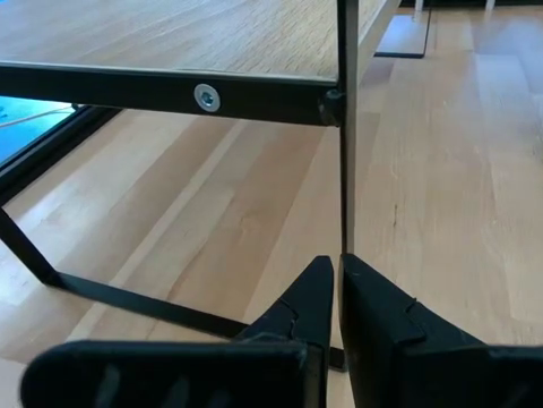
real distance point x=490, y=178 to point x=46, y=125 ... 40.9 centimetres
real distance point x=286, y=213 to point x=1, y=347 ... 18.6 centimetres
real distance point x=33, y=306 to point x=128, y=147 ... 17.6 centimetres
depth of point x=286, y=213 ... 26.6 centimetres
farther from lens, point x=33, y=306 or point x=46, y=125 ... point x=46, y=125
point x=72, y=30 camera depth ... 14.6 centimetres
